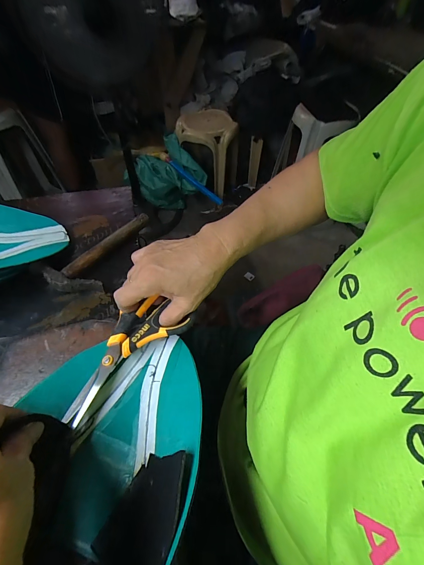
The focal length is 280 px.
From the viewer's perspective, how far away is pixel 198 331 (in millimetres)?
487

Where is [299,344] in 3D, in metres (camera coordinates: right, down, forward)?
(0.074, 0.053, 0.238)

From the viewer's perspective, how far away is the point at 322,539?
0.663 feet

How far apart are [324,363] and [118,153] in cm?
166.0

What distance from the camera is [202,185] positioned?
1401 mm

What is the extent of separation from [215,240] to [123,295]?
11.2cm

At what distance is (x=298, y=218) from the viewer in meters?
0.332

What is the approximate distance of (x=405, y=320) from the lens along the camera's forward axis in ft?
0.525

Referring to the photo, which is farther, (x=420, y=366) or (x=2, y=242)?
(x=2, y=242)

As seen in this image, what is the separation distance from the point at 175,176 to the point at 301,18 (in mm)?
943

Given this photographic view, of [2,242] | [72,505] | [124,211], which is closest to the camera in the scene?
[72,505]

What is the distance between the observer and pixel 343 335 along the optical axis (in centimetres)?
19.7

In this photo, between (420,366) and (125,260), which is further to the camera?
(125,260)

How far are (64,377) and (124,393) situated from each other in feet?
0.205

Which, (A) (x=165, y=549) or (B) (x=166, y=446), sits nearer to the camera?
(A) (x=165, y=549)

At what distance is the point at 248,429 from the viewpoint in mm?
273

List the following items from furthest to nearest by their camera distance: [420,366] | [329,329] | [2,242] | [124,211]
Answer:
[124,211]
[2,242]
[329,329]
[420,366]

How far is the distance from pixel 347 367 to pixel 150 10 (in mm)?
2245

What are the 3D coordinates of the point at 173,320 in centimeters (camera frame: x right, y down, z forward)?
(-4.2, 4.1, 30.6)

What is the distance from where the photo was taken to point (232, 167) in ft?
5.453

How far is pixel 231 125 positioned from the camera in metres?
1.331

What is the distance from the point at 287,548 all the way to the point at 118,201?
21.18 inches

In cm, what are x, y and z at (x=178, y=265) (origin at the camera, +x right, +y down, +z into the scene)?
(-3.4, -1.7, 28.5)
